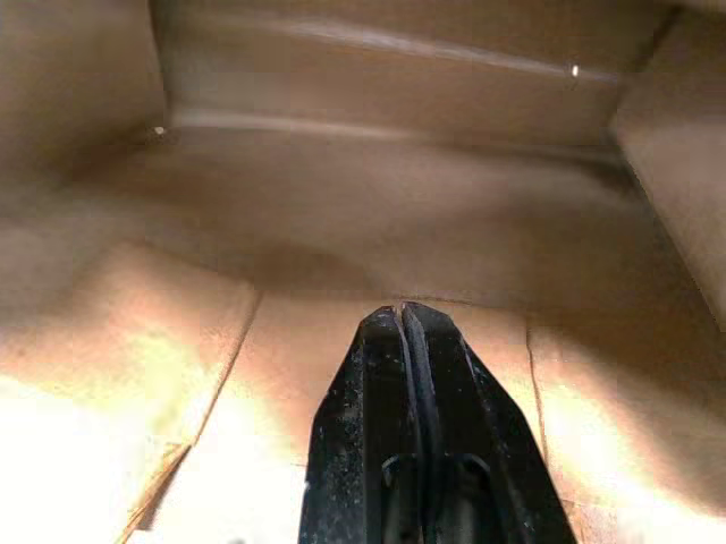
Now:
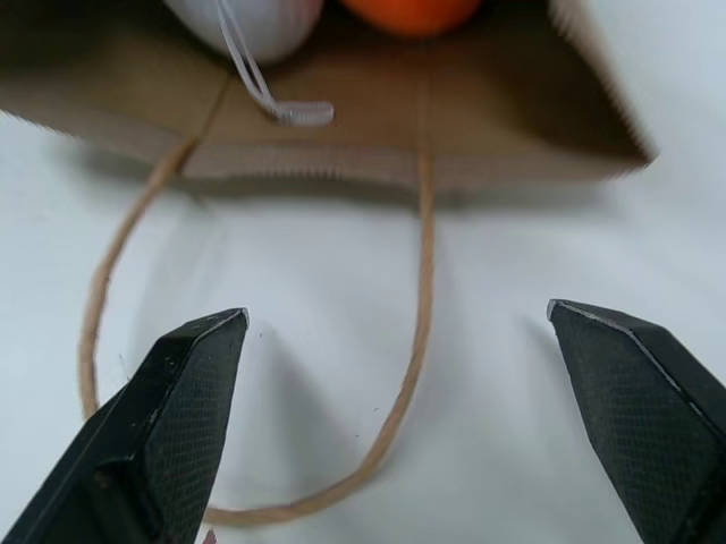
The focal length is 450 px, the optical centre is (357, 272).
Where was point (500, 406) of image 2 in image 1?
out of view
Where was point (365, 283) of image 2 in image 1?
out of view
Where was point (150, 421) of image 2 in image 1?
on the gripper
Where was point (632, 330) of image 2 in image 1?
on the gripper
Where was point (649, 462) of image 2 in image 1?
on the gripper
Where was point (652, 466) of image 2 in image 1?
on the gripper
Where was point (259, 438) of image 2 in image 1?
out of view
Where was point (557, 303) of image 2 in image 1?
on the gripper
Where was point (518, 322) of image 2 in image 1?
out of view
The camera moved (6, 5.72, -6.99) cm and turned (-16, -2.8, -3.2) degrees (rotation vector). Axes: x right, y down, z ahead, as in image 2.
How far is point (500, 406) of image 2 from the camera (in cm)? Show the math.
Match in image 1: out of view, so can't triangulate
Depth by eye ≈ 11.2 cm
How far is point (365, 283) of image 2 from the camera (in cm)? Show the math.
Match in image 1: out of view, so can't triangulate
Depth by eye ≈ 12.9 cm
